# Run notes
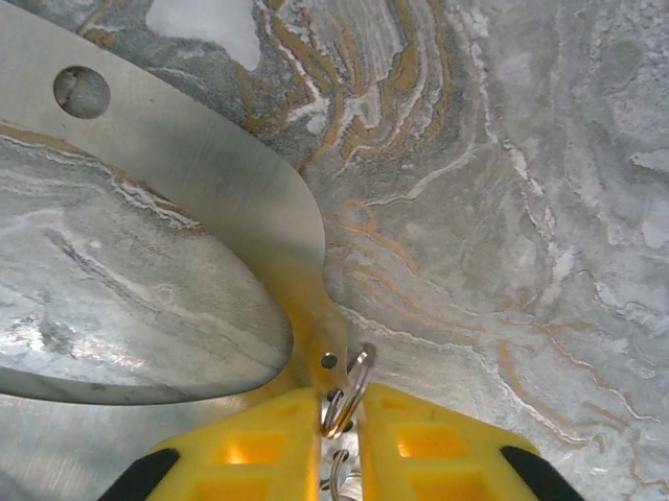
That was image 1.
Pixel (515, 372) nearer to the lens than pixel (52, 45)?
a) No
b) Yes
a
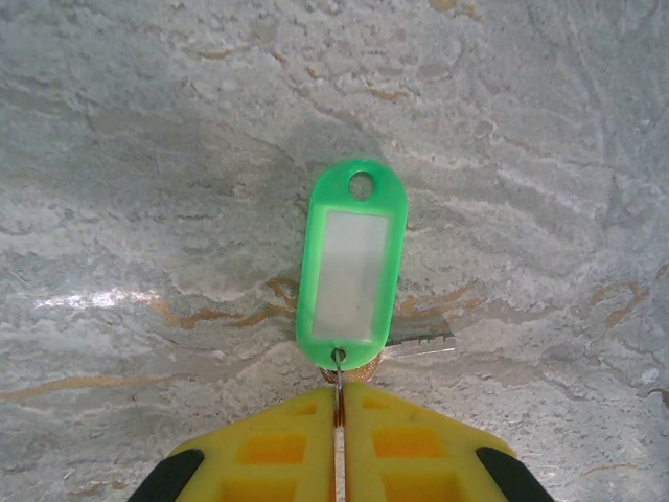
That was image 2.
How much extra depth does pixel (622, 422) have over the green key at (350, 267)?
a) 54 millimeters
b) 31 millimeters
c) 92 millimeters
b
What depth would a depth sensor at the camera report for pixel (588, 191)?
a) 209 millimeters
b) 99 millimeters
b
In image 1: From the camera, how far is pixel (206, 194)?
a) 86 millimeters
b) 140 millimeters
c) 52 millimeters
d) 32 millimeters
a
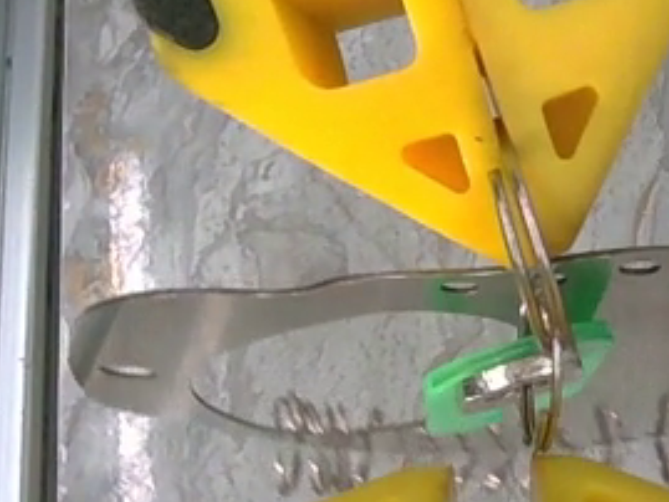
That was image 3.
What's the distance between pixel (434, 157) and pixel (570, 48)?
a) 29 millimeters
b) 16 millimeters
b
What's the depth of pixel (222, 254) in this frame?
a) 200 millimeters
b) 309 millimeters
b
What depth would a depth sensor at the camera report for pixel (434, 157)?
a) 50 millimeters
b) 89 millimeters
b
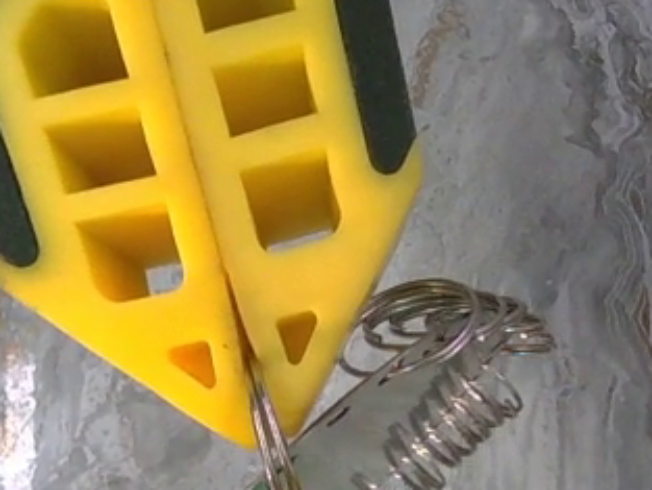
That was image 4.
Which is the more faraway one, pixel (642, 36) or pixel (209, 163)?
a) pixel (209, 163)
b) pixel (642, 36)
b
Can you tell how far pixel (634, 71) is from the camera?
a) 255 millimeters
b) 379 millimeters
b
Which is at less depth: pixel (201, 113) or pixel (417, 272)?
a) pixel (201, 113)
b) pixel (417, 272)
a
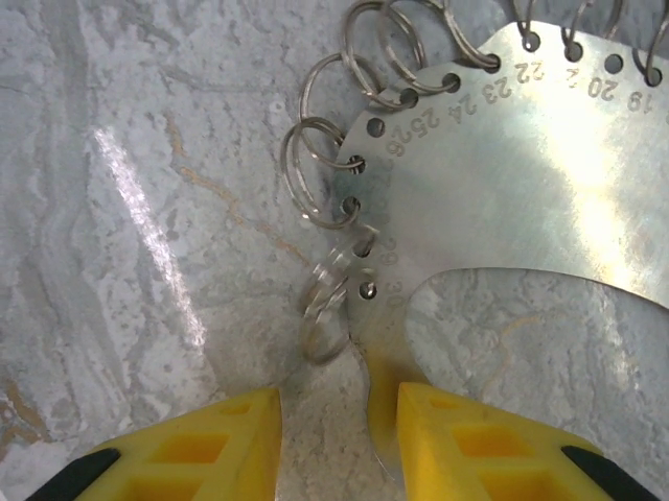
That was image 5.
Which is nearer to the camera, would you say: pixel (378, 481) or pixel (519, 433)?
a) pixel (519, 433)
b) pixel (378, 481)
a
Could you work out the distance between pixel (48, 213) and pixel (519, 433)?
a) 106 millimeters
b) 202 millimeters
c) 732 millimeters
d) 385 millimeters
a
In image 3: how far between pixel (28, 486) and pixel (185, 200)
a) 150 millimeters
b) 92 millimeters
b
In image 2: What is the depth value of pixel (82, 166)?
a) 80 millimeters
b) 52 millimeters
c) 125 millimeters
a
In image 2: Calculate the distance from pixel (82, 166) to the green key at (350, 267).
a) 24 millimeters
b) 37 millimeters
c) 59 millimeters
c
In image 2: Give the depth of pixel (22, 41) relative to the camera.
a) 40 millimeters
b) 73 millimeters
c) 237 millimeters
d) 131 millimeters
b
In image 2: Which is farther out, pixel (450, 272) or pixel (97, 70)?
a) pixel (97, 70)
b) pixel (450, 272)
b
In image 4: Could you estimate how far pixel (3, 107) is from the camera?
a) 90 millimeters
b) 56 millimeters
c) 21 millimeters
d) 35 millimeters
a
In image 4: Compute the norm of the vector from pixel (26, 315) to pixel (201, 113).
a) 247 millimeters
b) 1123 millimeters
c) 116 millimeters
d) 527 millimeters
a
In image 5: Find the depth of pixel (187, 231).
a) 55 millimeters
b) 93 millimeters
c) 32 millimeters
b
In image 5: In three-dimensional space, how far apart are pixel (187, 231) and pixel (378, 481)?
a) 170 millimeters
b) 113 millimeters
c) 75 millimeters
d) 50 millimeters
c
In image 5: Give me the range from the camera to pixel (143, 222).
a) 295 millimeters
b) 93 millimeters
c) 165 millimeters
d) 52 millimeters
b
